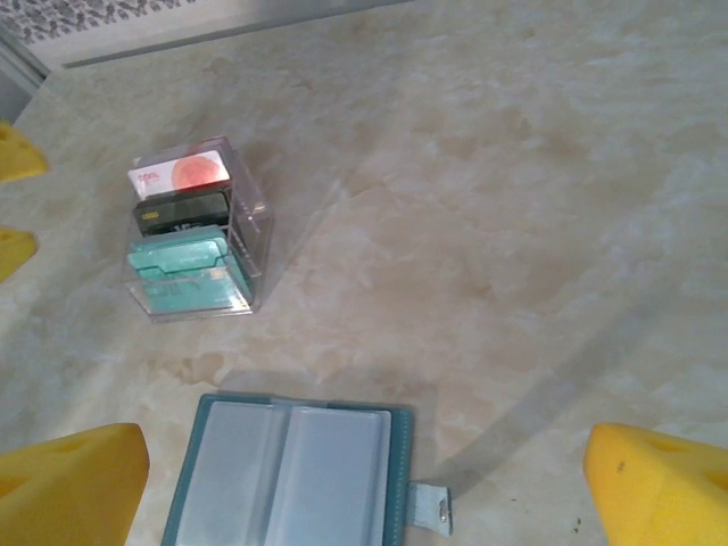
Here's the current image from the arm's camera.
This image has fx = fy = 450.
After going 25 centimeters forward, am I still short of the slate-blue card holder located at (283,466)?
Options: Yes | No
No
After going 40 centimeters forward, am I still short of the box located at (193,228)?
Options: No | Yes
No
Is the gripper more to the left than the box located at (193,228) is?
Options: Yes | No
No
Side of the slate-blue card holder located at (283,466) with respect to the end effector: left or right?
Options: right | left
left
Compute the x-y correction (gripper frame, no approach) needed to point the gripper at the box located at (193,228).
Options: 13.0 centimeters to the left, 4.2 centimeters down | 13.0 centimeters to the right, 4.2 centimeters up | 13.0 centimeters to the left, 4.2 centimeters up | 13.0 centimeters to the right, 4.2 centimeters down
13.0 centimeters to the left, 4.2 centimeters down
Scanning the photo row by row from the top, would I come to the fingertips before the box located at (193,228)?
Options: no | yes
no
